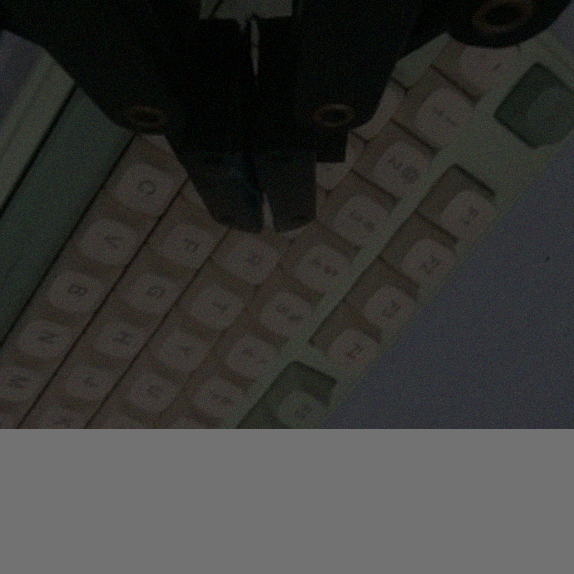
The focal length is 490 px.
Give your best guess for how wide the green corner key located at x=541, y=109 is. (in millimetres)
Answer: 20
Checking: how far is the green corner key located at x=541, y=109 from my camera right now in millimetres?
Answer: 138
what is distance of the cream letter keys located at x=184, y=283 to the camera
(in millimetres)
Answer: 146
